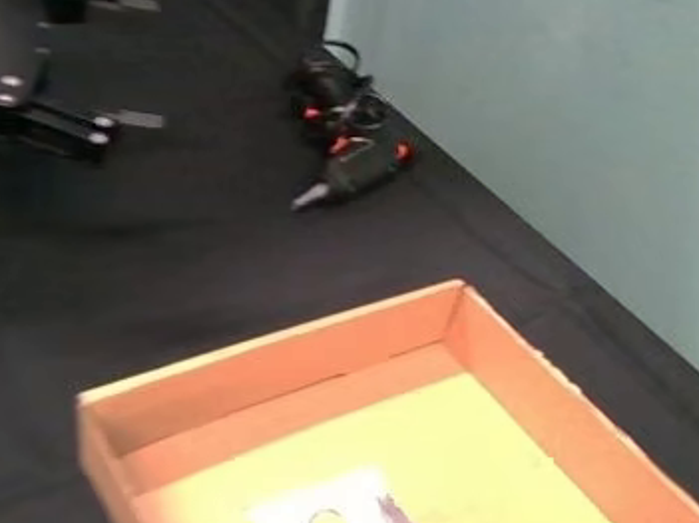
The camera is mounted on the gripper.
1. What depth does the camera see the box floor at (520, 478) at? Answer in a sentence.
From the viewpoint of this photo, the box floor at (520, 478) is 36.4 cm away.
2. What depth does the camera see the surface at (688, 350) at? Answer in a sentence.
From the viewpoint of this photo, the surface at (688, 350) is 78.0 cm away.
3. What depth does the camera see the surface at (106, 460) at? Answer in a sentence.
From the viewpoint of this photo, the surface at (106, 460) is 28.0 cm away.
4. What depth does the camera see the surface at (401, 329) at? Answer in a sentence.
From the viewpoint of this photo, the surface at (401, 329) is 39.4 cm away.
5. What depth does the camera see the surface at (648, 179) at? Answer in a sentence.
From the viewpoint of this photo, the surface at (648, 179) is 78.3 cm away.
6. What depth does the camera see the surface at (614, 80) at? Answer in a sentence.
From the viewpoint of this photo, the surface at (614, 80) is 79.6 cm away.
